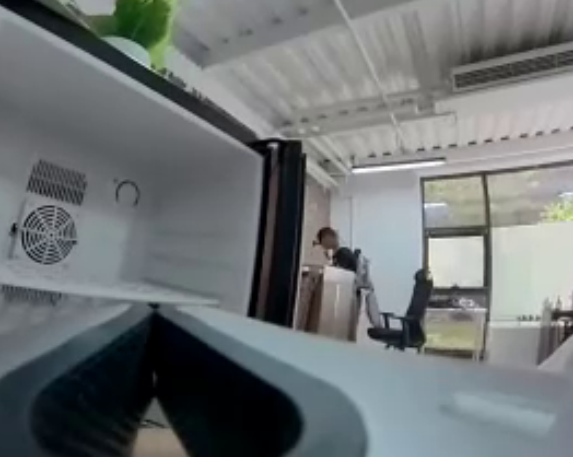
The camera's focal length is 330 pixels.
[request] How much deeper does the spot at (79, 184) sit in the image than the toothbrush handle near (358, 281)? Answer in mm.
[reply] Not in frame
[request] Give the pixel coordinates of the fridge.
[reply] (75, 180)
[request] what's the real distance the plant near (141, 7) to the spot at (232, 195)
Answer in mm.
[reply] 289mm
